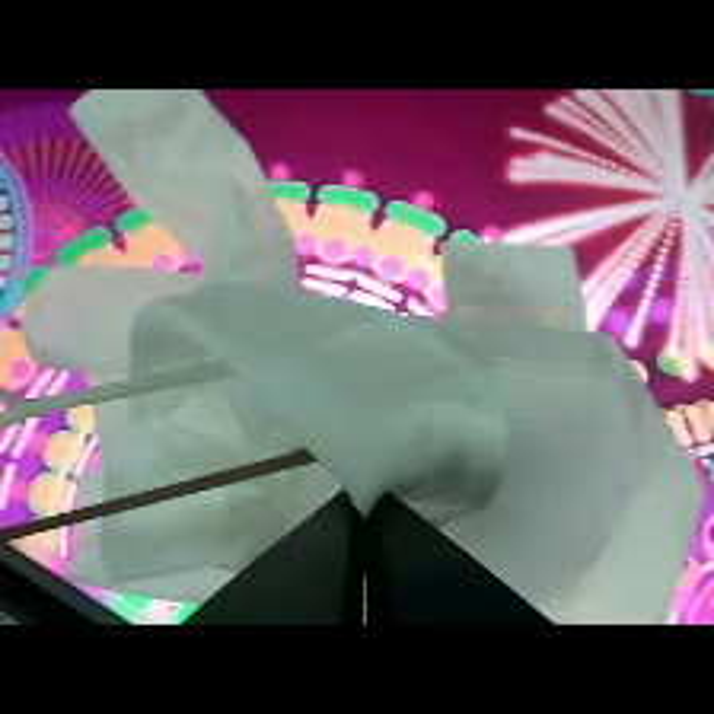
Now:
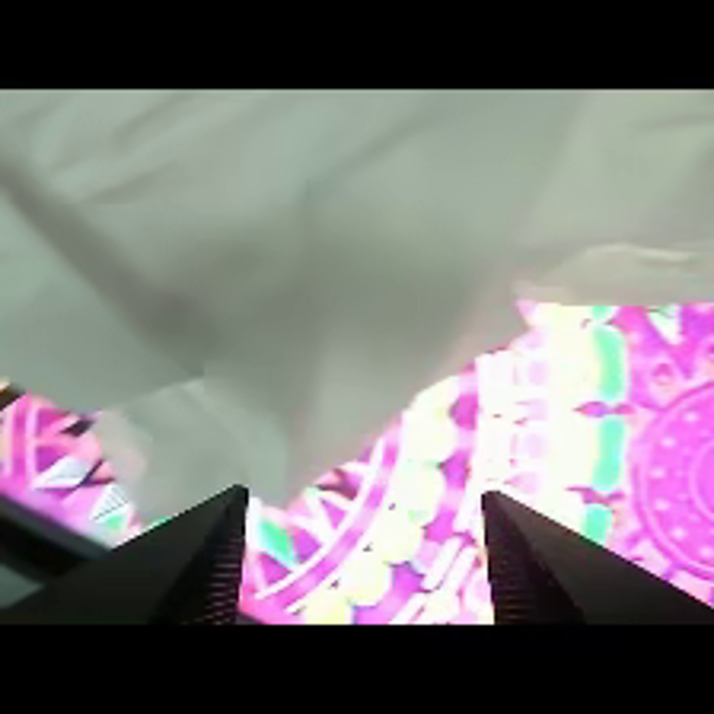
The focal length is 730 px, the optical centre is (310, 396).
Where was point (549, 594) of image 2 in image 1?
on the gripper
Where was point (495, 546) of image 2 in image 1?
on the gripper
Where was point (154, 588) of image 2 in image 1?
on the gripper
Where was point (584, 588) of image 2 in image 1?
on the gripper
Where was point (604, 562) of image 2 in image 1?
on the gripper
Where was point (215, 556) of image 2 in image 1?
on the gripper
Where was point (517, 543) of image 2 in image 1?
on the gripper
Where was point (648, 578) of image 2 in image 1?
on the gripper
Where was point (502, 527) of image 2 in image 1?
on the gripper
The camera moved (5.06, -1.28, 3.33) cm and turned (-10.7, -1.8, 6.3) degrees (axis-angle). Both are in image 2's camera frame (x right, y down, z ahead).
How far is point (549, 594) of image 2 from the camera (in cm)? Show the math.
Same point in image 1: it moves with the camera, so can't triangulate
Depth ≈ 12.4 cm
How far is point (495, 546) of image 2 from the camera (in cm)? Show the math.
Same point in image 1: it moves with the camera, so can't triangulate
Depth ≈ 15.3 cm
